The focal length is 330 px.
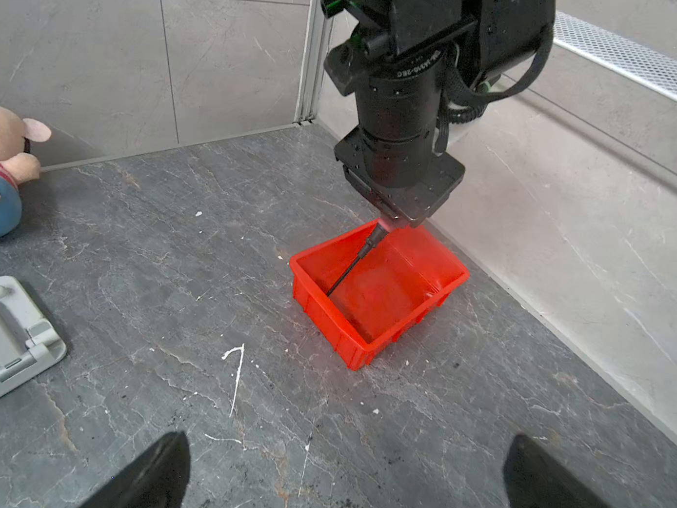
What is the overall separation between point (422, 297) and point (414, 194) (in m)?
0.21

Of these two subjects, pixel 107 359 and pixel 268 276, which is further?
pixel 268 276

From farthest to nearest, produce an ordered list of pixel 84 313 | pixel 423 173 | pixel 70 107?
pixel 70 107 → pixel 84 313 → pixel 423 173

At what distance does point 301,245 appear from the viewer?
464mm

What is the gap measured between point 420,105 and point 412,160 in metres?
0.05

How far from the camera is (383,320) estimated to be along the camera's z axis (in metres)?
0.41

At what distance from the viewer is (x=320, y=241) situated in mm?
477

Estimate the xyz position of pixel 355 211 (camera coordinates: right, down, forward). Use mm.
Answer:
(28, -65, 540)

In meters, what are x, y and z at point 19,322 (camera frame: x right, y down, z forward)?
(-0.291, 0.059, 0.310)

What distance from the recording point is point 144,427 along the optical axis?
11.37 inches

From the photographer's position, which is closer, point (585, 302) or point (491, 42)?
point (491, 42)

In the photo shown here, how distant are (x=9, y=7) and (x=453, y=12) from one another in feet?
1.76

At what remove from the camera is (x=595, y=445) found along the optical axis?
36.3 centimetres

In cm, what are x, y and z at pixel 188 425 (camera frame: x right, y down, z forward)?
(-13.4, 14.3, 29.7)

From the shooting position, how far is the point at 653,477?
354 millimetres

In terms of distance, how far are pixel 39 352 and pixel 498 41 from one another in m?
0.41

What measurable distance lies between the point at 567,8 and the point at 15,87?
0.70 meters

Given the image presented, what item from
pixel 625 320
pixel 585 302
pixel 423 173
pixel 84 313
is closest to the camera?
pixel 423 173

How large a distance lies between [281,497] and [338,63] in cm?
31.0

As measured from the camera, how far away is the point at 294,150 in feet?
2.02

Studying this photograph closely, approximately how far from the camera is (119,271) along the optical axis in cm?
38.1

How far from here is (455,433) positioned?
339 mm

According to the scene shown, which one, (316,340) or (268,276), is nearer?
(316,340)
